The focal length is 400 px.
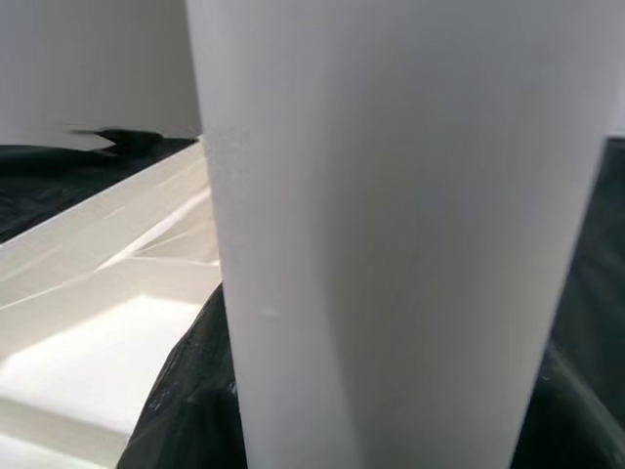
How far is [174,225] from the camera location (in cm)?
32.3

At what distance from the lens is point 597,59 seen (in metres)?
0.044

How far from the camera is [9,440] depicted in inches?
6.14

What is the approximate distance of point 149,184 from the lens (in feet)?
1.303

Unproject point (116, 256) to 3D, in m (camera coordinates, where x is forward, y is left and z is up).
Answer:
(0.286, 0.143, -0.019)

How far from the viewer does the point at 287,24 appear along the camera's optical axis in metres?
0.043

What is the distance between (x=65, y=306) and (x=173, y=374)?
0.212m

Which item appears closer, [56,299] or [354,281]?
[354,281]

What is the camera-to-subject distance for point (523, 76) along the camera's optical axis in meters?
0.043

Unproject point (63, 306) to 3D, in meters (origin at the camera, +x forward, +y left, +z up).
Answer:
(0.230, 0.147, -0.044)

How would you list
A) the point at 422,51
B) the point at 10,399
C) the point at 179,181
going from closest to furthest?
the point at 422,51
the point at 10,399
the point at 179,181

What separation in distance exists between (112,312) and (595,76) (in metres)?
0.245

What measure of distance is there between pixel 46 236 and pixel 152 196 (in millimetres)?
100

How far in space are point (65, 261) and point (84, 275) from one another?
0.078ft

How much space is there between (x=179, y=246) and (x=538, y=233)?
0.887 feet

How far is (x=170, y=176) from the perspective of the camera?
0.420m

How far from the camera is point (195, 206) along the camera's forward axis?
1.145 feet

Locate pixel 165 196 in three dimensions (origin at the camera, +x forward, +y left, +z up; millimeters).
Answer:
(372, 140, 32)

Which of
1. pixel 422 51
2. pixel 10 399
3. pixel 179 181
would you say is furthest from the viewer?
pixel 179 181

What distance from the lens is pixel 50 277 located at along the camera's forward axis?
0.844ft

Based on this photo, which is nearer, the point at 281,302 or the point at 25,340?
the point at 281,302

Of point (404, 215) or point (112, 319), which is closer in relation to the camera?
point (404, 215)

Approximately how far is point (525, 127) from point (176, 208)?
33.9 centimetres
